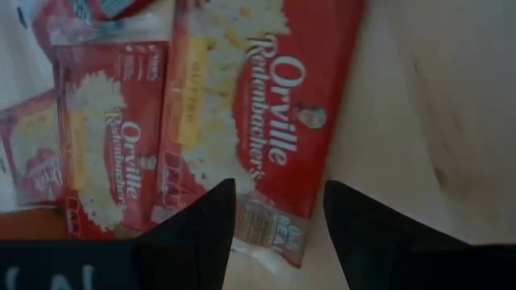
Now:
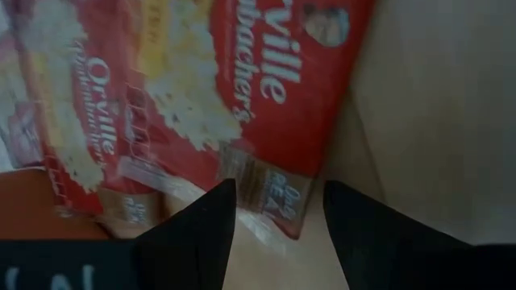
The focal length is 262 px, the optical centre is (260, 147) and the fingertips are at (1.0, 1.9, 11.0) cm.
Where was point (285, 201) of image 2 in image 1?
[289, 238]
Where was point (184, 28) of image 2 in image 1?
[213, 114]
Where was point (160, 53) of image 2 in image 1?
[195, 130]
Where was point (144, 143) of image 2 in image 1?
[175, 195]
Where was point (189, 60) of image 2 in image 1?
[214, 135]
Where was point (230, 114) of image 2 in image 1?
[247, 173]
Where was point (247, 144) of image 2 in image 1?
[259, 194]
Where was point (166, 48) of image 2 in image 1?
[200, 127]
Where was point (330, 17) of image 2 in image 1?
[313, 110]
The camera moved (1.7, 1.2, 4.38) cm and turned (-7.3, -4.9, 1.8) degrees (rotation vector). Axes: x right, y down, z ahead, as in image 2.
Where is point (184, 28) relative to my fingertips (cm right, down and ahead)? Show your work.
In image 1: (213, 114)
Lens distortion: small
With the camera's turn undone = (213, 114) rotated by (7.3, 4.9, -1.8) degrees = (233, 81)
Parallax in y = 81 − 28 = 53 px
Pixels from centre = 81 − 147 = -66 px
Depth = (focal length × move down − pixels from centre × move ahead) ÷ parallax = (262 × 1.2 − (-66) × 4.38) ÷ 53 = (314.4 − (-289.08)) ÷ 53 = 603.48 ÷ 53 = 11.4 cm
Right of the camera = (x − centre x) × depth ÷ focal length = (184 − 260) × 11.4 ÷ 262 = -3.3 cm
Down from the camera = (y − centre y) × depth ÷ focal length = (28 − 147) × 11.4 ÷ 262 = -5.2 cm
Offset = (right, down, depth) − fingertips = (-3.3, -5.2, 11.4) − (1.0, 1.9, 11.0) = (-4.3, -7.1, 0.4) cm
Is that point where the fingertips would close? no
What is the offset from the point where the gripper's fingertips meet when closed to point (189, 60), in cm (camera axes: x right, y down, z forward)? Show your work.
In image 1: (214, 135)
Lens distortion: small
With the camera's turn undone = (214, 135) rotated by (7.3, 4.9, -1.8) degrees = (235, 103)
Parallax in x = 235 − 189 = 46 px
Pixels from centre = 235 − 260 = -25 px
Depth = (focal length × move right − pixels from centre × move ahead) ÷ parallax = (262 × 1.7 − (-25) × 4.38) ÷ 46 = (445.4 − (-109.5)) ÷ 46 = 554.9 ÷ 46 = 12.1 cm
Right of the camera = (x − centre x) × depth ÷ focal length = (189 − 260) × 12.1 ÷ 262 = -3.3 cm
Down from the camera = (y − centre y) × depth ÷ focal length = (60 − 147) × 12.1 ÷ 262 = -4.0 cm
Offset = (right, down, depth) − fingertips = (-3.3, -4.0, 12.1) − (1.0, 1.9, 11.0) = (-4.3, -5.9, 1.1) cm
Is that point where the fingertips would close? no
